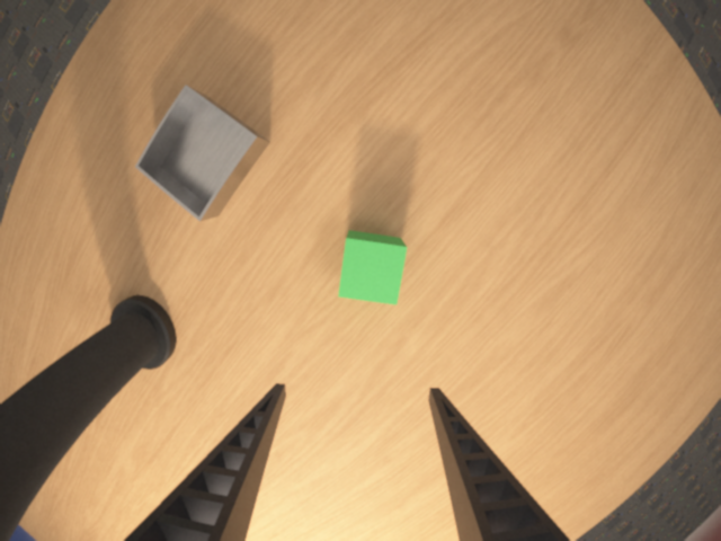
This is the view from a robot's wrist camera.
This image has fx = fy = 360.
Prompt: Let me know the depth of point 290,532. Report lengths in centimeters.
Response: 46.4 cm

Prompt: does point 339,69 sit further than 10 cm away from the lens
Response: yes

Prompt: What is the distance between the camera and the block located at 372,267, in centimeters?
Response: 30.6 cm

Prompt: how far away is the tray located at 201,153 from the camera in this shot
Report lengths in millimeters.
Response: 329 mm

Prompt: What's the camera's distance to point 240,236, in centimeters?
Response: 35.2 cm

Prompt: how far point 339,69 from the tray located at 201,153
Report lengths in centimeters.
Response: 16.2 cm

